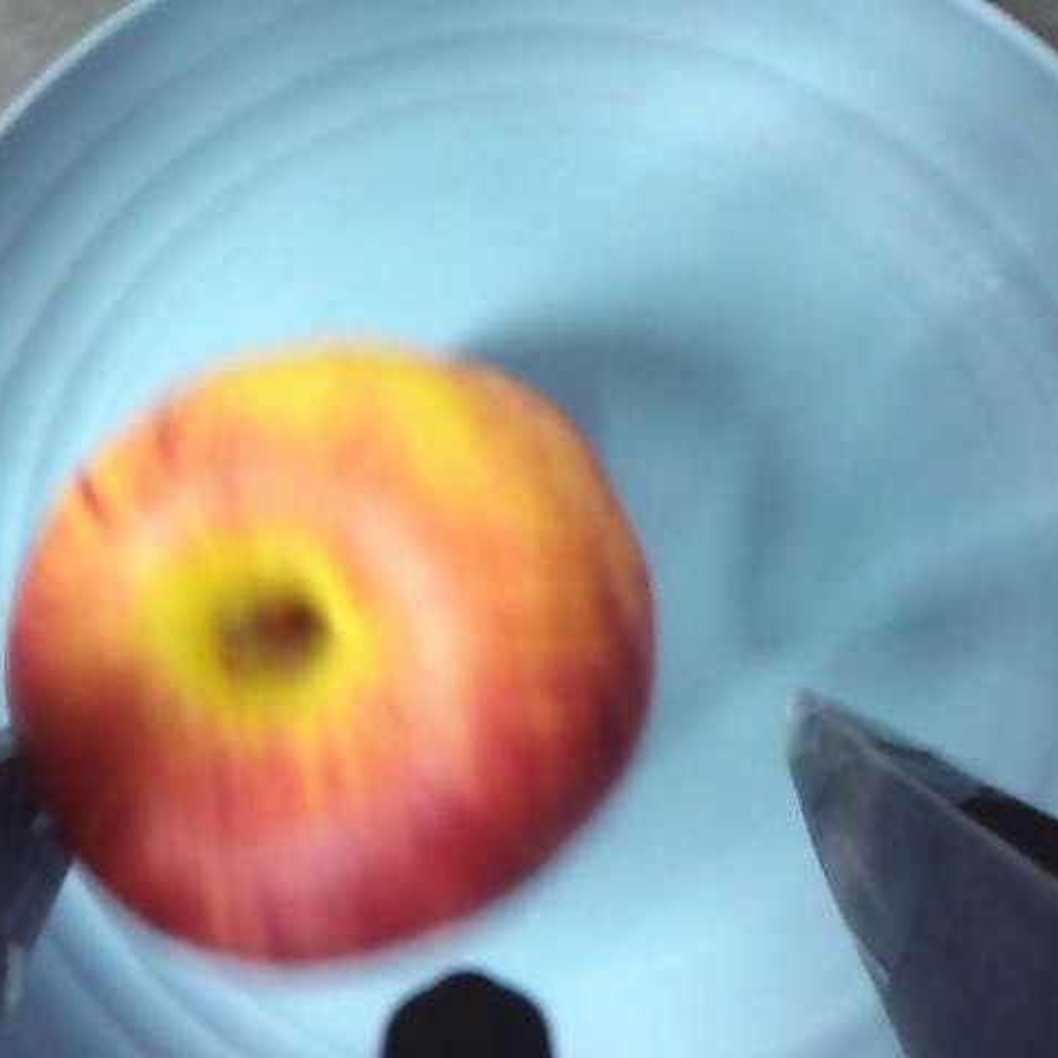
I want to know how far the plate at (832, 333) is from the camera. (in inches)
6
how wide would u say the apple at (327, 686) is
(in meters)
0.06
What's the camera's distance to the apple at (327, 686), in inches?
4
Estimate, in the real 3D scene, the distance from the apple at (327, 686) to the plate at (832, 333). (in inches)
4
